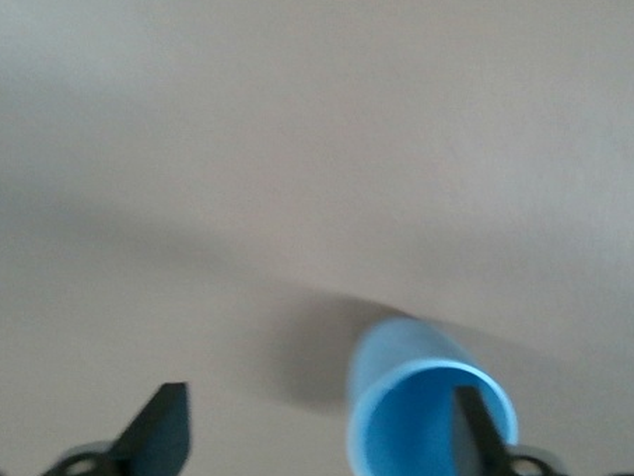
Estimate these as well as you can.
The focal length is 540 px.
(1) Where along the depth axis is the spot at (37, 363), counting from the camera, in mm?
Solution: ~348 mm
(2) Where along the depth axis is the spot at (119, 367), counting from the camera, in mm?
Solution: ~348 mm
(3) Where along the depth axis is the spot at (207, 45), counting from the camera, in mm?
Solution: ~314 mm
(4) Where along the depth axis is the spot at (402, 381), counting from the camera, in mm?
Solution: ~337 mm
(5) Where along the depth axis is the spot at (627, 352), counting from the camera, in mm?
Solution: ~341 mm
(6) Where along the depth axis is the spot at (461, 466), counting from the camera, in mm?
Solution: ~140 mm
